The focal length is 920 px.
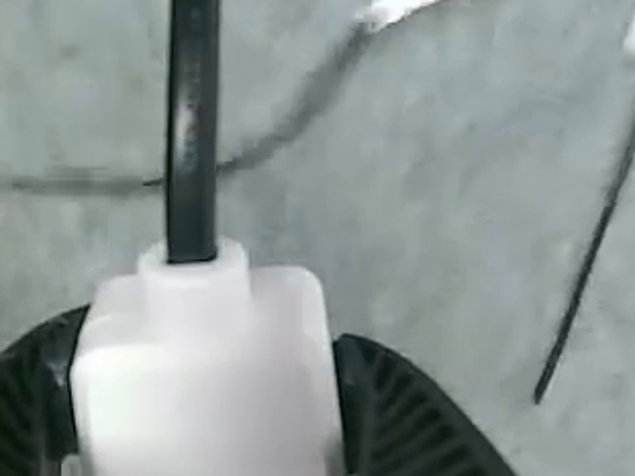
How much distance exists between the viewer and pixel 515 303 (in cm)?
35.4

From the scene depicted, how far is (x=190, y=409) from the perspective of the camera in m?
0.113

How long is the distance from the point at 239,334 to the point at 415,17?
20.7 centimetres

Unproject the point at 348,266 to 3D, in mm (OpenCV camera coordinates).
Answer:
(10, 10, 317)

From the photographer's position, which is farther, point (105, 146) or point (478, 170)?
point (478, 170)

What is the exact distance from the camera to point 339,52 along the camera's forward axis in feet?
0.952

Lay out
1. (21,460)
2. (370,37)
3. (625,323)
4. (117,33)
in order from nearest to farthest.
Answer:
(21,460) → (117,33) → (370,37) → (625,323)

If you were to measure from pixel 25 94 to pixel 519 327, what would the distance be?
20.5 cm

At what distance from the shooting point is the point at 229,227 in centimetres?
29.3

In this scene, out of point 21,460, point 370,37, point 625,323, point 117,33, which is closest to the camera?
point 21,460

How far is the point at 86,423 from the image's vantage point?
0.374 ft

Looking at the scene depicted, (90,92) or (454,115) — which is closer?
(90,92)

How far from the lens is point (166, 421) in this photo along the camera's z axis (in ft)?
0.373

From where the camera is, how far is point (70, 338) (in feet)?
0.404

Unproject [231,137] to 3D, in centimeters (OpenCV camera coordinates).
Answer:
(-2.7, -3.1, 28.3)

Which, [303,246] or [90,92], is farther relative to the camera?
[303,246]

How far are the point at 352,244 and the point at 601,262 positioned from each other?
0.111m

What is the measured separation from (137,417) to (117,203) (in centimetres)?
16.9

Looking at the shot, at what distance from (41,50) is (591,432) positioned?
0.271 m

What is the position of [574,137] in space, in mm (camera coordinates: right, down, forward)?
(93, -37, 341)

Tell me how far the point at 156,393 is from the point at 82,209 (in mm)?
168

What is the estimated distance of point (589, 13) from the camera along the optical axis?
32.6cm

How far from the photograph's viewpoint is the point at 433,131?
0.315 metres
